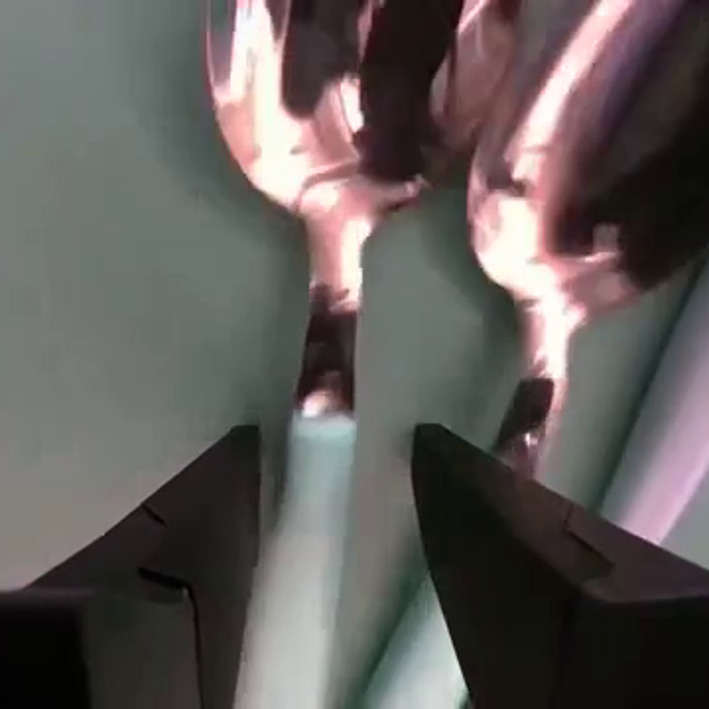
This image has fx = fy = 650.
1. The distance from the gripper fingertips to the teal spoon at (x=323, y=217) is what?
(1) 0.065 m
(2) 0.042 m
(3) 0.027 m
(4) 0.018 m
2
